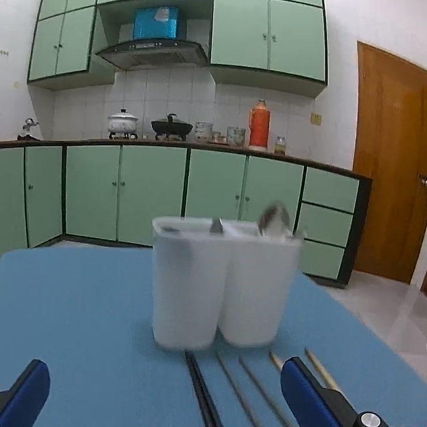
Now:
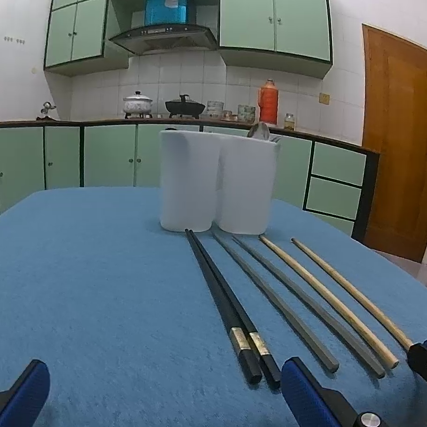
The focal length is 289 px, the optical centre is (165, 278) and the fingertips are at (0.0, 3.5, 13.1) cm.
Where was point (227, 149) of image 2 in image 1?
[238, 256]
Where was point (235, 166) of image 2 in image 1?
[245, 273]
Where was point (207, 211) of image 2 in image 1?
[211, 321]
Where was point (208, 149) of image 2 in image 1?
[215, 256]
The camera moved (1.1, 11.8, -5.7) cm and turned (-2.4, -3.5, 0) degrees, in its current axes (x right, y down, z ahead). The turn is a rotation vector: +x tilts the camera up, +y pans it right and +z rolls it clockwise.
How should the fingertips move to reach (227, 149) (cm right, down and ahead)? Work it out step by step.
Same point in image 1: (238, 256)
Lens distortion: too large to triangulate
Depth by eye: about 31.1 cm
Right of the camera: about 7.4 cm
Down from the camera: about -15.2 cm
Offset = (right, down, depth) - fingertips = (7.4, -15.2, 31.1) - (0.0, 3.5, 13.1) = (7.4, -18.7, 18.0) cm
If I closed now, would that point be between the fingertips? no
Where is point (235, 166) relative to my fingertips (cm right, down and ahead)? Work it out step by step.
Same point in image 1: (245, 273)
Lens distortion: too large to triangulate
Depth by eye: about 32.0 cm
Right of the camera: about 8.4 cm
Down from the camera: about -13.3 cm
Offset = (right, down, depth) - fingertips = (8.4, -13.3, 32.0) - (0.0, 3.5, 13.1) = (8.4, -16.8, 18.9) cm
If I closed now, would that point be between the fingertips? no
